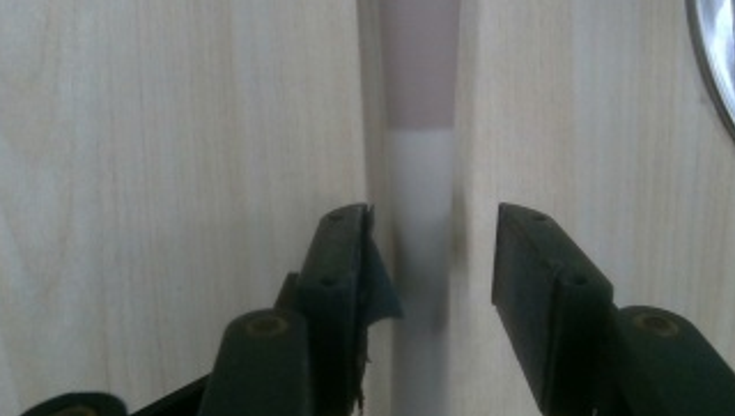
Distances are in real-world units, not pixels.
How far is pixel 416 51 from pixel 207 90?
4.9cm

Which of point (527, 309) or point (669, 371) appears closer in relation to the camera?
point (669, 371)

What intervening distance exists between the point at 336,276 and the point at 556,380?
0.118ft

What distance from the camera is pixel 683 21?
121 mm

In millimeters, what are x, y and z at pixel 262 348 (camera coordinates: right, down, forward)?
(-13, 18, 64)

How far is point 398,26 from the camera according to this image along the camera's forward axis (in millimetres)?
117

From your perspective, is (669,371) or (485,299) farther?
(485,299)

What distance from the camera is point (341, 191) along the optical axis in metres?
0.12

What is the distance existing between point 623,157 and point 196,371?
0.12m

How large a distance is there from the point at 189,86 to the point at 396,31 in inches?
1.95

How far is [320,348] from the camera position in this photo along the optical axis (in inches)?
2.80

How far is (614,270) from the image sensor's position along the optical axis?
131 millimetres

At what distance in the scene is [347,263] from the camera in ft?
0.25

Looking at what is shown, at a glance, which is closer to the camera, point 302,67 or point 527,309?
point 527,309

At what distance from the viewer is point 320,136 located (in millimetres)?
120

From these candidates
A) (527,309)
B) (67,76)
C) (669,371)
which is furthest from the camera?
(67,76)

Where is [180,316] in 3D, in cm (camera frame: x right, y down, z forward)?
(-4.6, 2.7, 12.5)

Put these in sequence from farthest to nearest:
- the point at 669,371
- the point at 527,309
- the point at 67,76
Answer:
1. the point at 67,76
2. the point at 527,309
3. the point at 669,371

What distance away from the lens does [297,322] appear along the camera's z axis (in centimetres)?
6.9

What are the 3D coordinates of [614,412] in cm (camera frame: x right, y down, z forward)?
(3.3, 2.7, 6.5)

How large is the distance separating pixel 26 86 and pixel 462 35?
10.0 centimetres

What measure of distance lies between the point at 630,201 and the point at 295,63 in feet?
0.30

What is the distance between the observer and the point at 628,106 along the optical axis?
0.404ft
